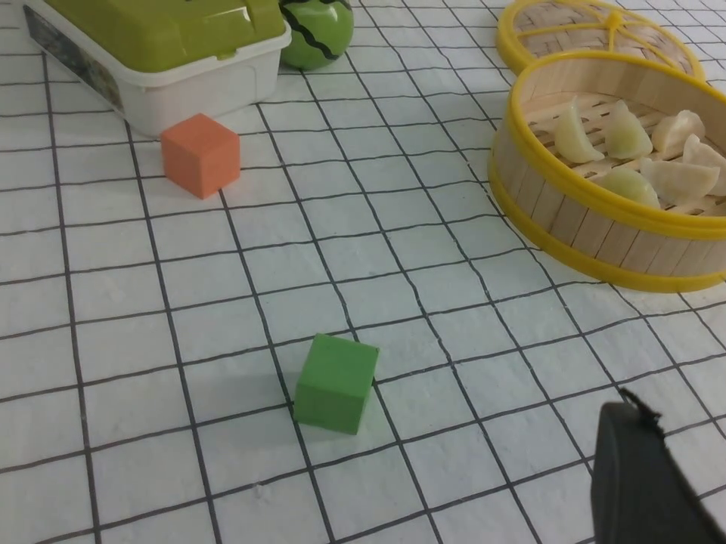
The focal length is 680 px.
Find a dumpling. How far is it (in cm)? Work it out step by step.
Pixel: (627, 138)
Opposite edges: (609, 114), (635, 158)
Size in the image = sqrt((635 - 609)^2 + (158 - 114)^2) = 51 px
True size: about 4.3 cm
Distance = focal length * true size / size in the image = 680 * 4.3 / 51 = 57.3 cm
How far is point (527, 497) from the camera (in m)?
0.362
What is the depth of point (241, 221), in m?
0.464
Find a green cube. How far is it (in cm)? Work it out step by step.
Pixel: (341, 360)
Opposite edges: (323, 427), (345, 339)
Size in the image = sqrt((345 - 323)^2 + (427 - 339)^2) = 91 px
True size: about 4.8 cm
Distance = focal length * true size / size in the image = 680 * 4.8 / 91 = 35.9 cm
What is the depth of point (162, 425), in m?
0.348
